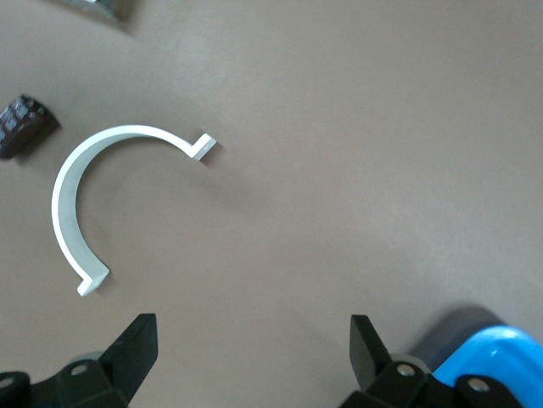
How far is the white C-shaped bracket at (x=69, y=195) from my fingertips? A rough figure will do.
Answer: 10 in.
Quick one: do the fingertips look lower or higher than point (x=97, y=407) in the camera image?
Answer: Higher.
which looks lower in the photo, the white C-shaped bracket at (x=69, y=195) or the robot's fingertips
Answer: The robot's fingertips.
